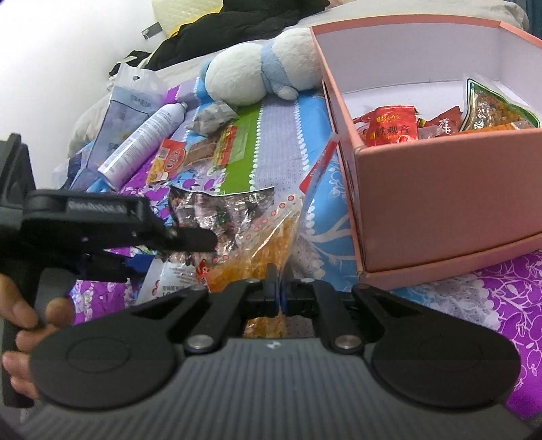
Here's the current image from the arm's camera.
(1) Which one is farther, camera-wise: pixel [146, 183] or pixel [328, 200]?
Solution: Pixel [146, 183]
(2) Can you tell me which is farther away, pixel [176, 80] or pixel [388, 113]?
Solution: Pixel [176, 80]
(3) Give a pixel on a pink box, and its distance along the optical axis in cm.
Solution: [440, 203], 9.0 cm
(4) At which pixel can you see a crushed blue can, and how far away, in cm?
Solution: I don't see any crushed blue can in this image.
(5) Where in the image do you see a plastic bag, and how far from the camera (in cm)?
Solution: [125, 102], 38.0 cm
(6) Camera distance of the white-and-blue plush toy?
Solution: 35.6 cm
